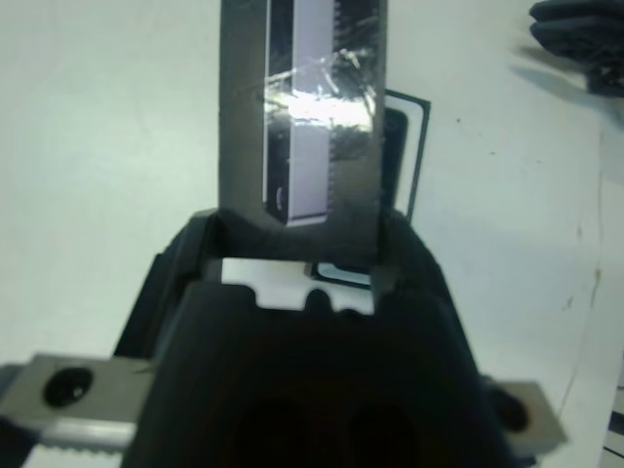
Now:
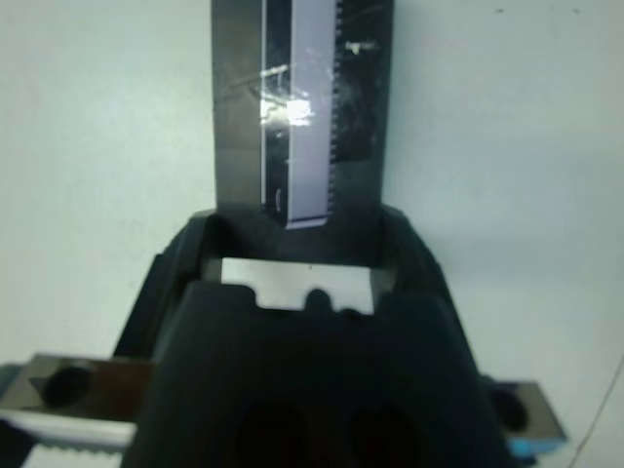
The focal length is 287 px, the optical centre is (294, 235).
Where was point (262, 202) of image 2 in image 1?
moved
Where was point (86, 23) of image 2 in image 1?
[202, 86]
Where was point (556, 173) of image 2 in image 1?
[518, 268]
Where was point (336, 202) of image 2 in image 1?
moved
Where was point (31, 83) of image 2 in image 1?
[138, 116]
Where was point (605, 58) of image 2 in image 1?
[554, 197]
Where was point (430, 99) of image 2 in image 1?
[444, 203]
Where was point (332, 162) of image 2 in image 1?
moved
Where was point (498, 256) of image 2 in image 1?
[479, 323]
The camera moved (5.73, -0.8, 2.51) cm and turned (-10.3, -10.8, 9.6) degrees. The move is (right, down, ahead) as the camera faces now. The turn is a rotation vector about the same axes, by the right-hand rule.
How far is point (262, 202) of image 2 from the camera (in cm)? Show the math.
Match in image 1: it moved, so can't triangulate
Depth by eye ≈ 9.9 cm
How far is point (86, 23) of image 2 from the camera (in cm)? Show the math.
Match in image 1: (202, 86)
Lens distortion: small
Without the rotation = (202, 86) rotated by (10.3, 10.8, -9.6) degrees = (223, 38)
Parallax in x = 223 − 86 = 137 px
Pixels from centre = 223 − 294 = -71 px
Depth = (focal length × move right − pixels from centre × move ahead) / parallax = (287 × 5.73 − (-71) × 2.51) / 137 = (1644.51 − (-178.21)) / 137 = 1822.72 / 137 = 13.3 cm
